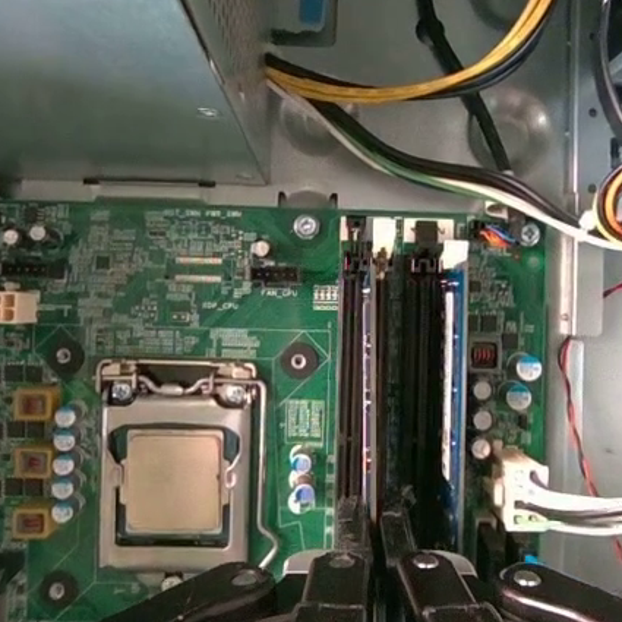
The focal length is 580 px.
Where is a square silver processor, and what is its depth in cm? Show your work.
Position in the image: (173, 469)
Endpoints: (172, 431), (172, 534)
Apparent size = 534 - 431 = 103 px
Real size: about 3.3 cm
Depth = focal length * real size / apparent size = 580 * 3.3 / 103 = 18.6 cm
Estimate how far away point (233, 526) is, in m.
0.182
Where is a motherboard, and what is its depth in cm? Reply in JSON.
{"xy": [130, 397], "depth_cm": 18.4}
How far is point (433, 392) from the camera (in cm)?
17.1
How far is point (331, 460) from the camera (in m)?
0.187
